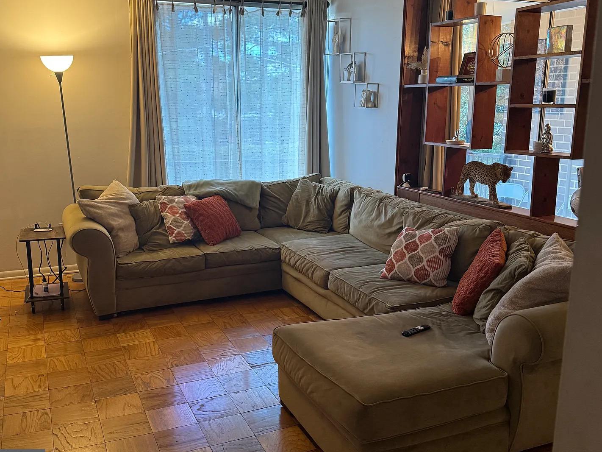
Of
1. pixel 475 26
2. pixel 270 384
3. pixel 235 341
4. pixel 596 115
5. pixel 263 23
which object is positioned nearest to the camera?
pixel 596 115

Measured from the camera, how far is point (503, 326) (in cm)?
222

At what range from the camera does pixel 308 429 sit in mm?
2437

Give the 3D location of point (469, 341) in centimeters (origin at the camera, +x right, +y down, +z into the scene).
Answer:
(73, 51, 248)

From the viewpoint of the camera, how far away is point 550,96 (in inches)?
134

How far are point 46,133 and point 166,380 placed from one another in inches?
108

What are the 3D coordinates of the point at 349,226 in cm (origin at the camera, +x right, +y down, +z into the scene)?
(39, 0, 457)

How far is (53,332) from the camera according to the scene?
3.65 metres

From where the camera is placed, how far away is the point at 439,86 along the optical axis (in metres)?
4.27

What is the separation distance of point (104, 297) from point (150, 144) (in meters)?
1.73

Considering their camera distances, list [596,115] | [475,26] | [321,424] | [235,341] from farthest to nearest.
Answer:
[475,26]
[235,341]
[321,424]
[596,115]

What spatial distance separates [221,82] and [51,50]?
149 centimetres

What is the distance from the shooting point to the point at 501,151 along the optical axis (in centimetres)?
485

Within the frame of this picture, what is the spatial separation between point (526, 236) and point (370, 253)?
49.7 inches

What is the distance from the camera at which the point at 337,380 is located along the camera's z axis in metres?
2.12

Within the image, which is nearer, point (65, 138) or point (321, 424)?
point (321, 424)

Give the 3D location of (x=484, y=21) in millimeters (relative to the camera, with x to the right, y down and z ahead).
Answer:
(1232, -1373, 3832)

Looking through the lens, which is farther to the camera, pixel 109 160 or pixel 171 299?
pixel 109 160

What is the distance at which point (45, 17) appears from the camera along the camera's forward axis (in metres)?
4.58

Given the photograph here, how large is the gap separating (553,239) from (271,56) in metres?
3.64

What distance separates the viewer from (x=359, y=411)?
1.97 metres

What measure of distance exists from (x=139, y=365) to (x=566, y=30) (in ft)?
10.2

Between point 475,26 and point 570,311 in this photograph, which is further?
point 475,26
